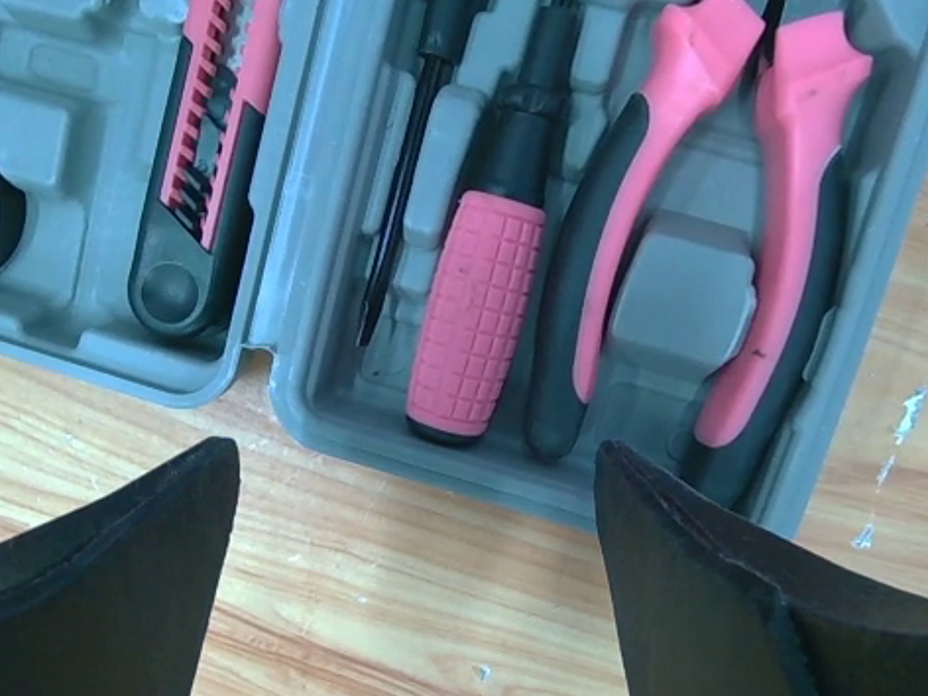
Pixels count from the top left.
Q1. Judging by the image, which way, down or up, should the pink ribbed handle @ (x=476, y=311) go to reach the grey plastic tool case @ (x=52, y=52)?
A1. up

Q2. Is the pink ribbed handle under 0.0099 m across? Reply YES or NO.
A2. NO

Q3. Which is it in the photo: is the pink ribbed handle to the left or to the right of the grey plastic tool case @ (x=52, y=52)?
A3. right

